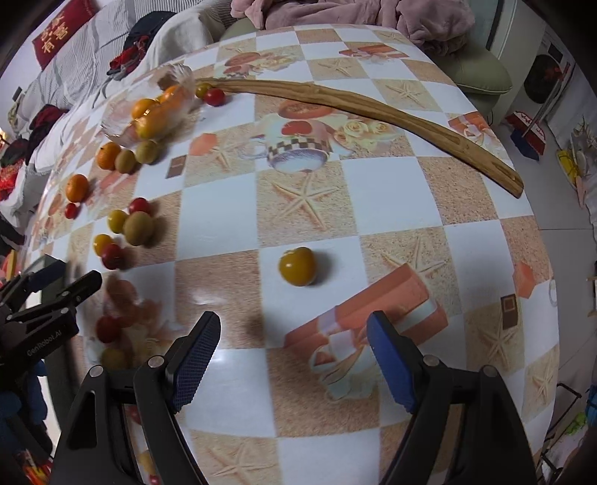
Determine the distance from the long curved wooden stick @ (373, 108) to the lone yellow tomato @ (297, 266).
159mm
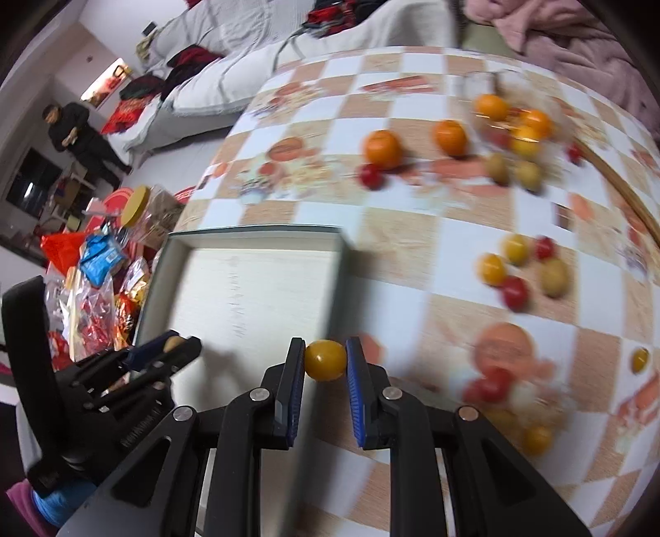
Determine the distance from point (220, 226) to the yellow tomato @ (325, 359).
223mm
